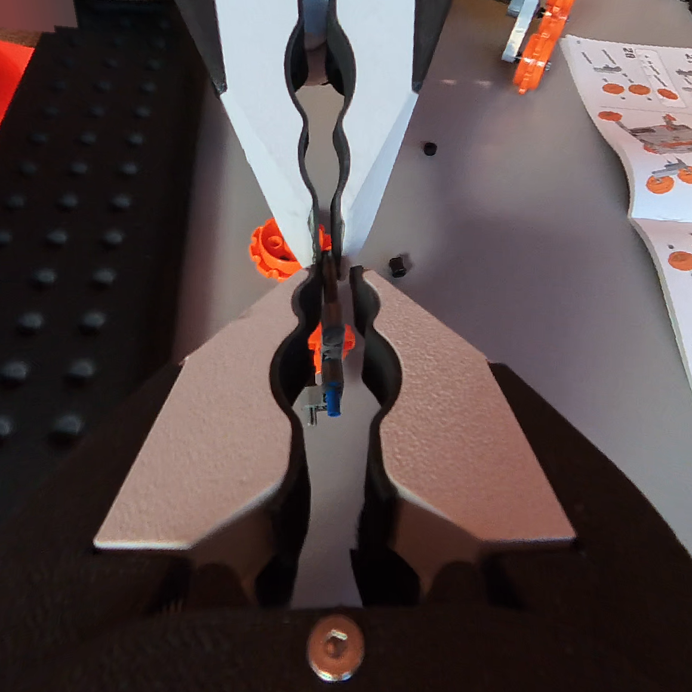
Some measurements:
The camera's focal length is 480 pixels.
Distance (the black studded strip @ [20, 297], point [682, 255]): 0.318 meters
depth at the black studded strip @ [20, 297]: 0.194 meters
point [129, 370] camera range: 0.184 meters
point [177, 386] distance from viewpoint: 0.091 meters
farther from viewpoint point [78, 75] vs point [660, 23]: point [660, 23]
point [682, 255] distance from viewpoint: 0.253 meters
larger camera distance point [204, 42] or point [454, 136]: point [454, 136]
